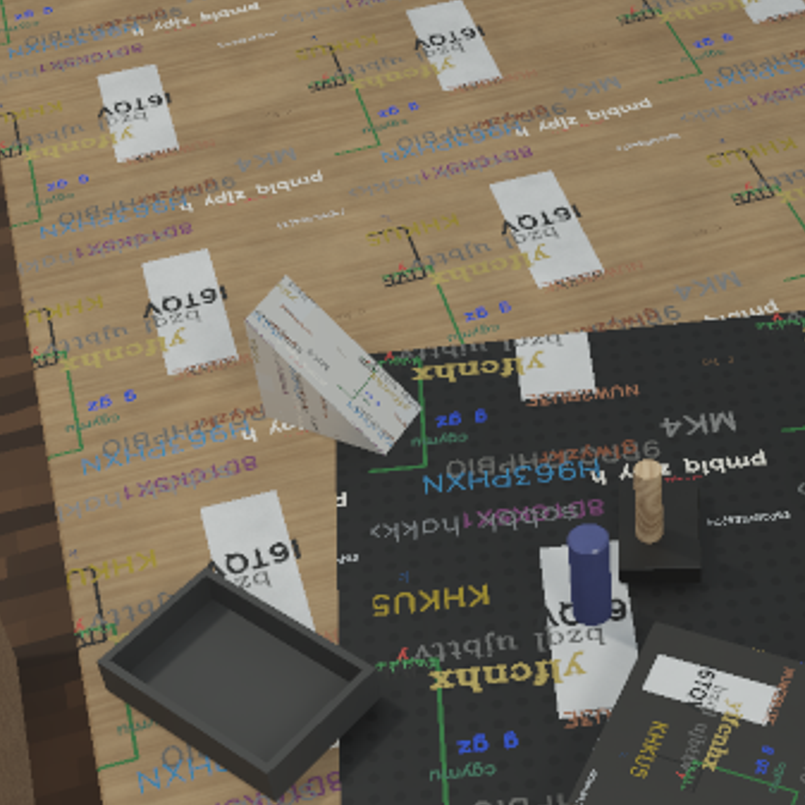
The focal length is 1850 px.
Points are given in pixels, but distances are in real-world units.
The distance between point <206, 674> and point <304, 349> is 21.5 cm.
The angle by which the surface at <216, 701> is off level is 0°.
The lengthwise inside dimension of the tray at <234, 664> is 11.4 cm.
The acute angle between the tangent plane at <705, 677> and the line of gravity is 90°.
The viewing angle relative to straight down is 48°.
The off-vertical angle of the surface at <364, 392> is 48°.
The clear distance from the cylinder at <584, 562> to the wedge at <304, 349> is 16.5 cm.
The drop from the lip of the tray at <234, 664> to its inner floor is 1.9 cm.
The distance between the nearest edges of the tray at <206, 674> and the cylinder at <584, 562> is 11.3 cm.
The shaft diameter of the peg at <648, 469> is 1.5 cm.
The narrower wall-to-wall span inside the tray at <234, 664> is 7.2 cm.
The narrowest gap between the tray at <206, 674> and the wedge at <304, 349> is 13.5 cm.
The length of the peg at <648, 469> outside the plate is 5.0 cm.
